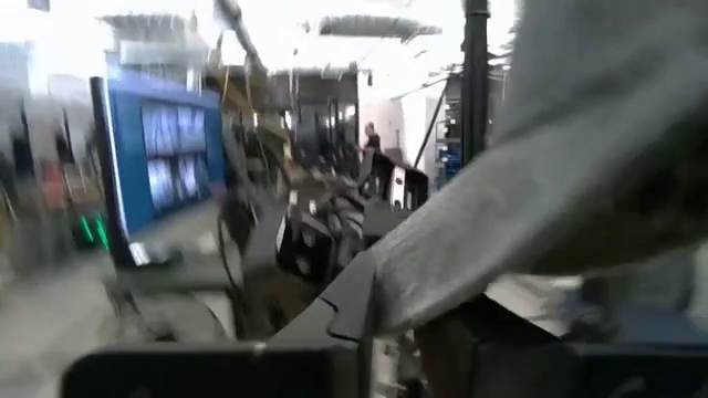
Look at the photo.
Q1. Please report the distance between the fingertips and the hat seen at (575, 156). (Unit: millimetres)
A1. 57 millimetres.

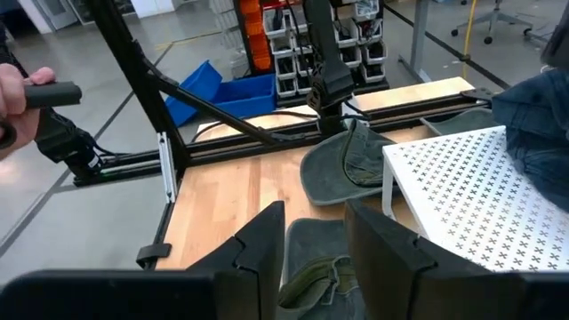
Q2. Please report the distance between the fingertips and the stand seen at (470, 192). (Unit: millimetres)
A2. 300 millimetres.

